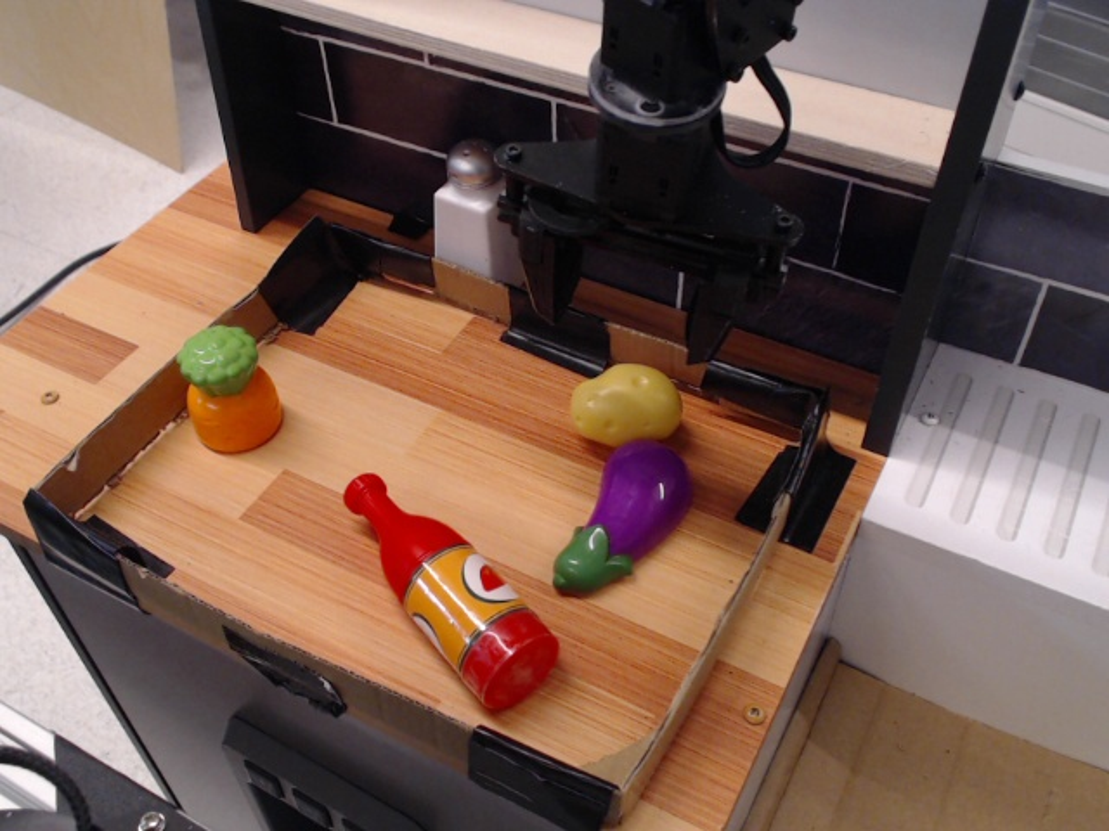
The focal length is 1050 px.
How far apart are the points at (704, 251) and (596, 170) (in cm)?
4.8
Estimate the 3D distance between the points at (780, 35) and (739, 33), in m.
0.025
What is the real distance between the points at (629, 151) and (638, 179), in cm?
1.1
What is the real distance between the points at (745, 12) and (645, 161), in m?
0.056
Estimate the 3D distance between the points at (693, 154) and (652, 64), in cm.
3.8
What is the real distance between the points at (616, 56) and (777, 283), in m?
0.095
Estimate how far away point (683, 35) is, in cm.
27.2
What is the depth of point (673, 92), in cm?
28.7
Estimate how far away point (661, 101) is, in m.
0.291
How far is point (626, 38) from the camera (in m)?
0.286
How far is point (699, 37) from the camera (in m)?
0.277
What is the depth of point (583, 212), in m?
0.359
